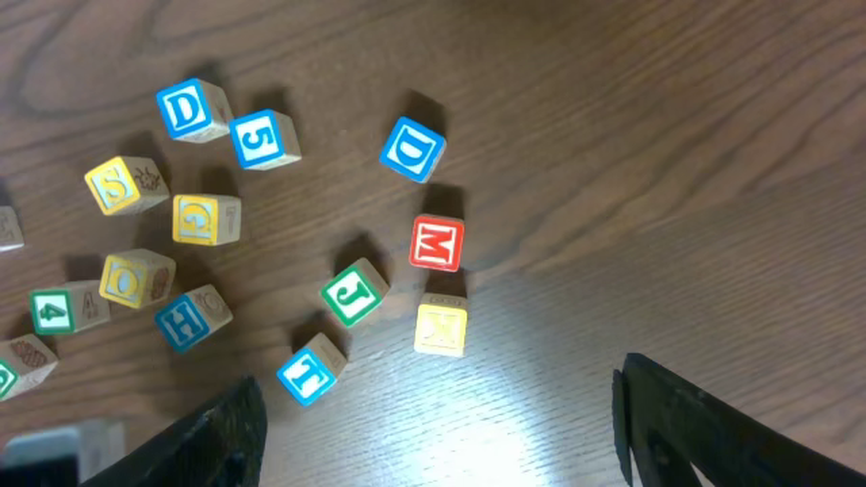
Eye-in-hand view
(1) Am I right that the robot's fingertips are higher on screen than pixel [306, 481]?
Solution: yep
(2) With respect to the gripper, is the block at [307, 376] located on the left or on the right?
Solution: left
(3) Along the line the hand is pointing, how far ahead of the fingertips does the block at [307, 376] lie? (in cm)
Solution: 15.0 cm
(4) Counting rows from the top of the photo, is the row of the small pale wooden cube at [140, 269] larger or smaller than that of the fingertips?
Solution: smaller
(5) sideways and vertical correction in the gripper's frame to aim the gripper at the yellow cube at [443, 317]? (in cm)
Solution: 0.8 cm right, 8.5 cm down
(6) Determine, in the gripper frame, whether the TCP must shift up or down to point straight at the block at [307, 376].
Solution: down
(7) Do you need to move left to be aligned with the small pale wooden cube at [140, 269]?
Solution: yep
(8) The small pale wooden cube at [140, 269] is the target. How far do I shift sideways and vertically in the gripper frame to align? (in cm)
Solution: 19.1 cm left, 6.5 cm down
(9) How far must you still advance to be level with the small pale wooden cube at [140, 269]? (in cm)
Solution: 18.0 cm
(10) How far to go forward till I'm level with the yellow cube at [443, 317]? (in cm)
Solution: 15.7 cm
